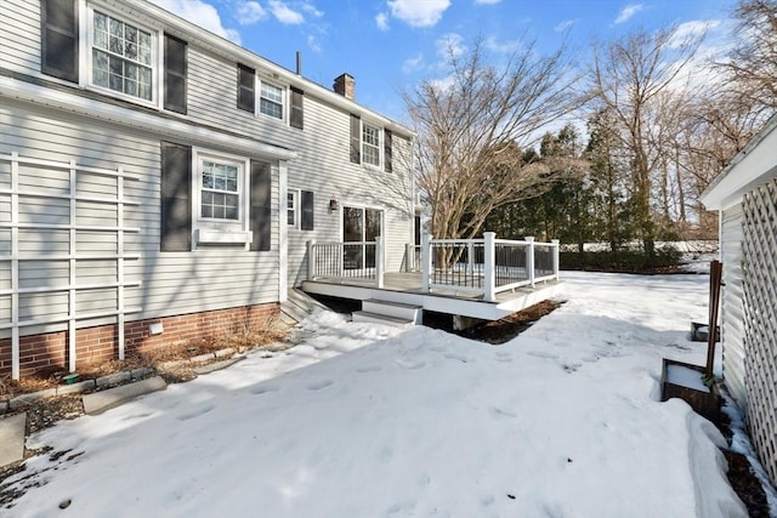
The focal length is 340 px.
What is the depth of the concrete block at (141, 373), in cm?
428.3
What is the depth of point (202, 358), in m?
4.859
